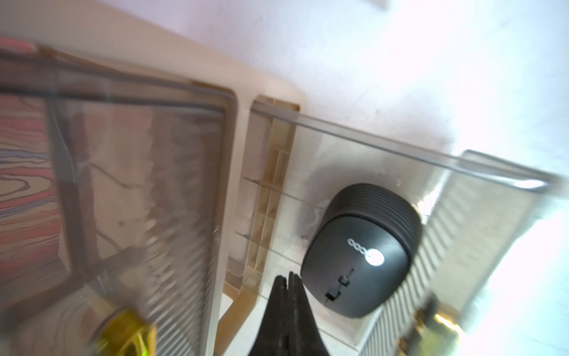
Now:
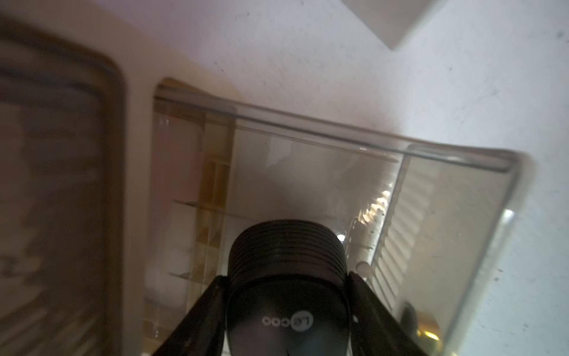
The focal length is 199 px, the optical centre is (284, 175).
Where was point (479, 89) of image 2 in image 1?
[479, 26]
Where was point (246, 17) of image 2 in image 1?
[263, 23]
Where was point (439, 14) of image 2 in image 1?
out of view
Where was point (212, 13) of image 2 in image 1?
[239, 27]
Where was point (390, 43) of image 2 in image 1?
[381, 8]
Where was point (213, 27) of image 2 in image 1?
[241, 37]
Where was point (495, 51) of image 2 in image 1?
out of view
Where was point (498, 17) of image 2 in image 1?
out of view
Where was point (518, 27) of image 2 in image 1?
out of view
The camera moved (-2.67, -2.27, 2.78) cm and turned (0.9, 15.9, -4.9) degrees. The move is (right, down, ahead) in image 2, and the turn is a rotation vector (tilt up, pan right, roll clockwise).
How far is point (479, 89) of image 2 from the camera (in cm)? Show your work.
Same point in image 1: (479, 26)
Lens distortion: small, but non-square pixels can throw off triangulation
Estimated depth: about 10.7 cm
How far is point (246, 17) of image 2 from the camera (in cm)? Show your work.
Same point in image 1: (263, 23)
Lens distortion: small, but non-square pixels can throw off triangulation
Estimated depth: about 12.1 cm
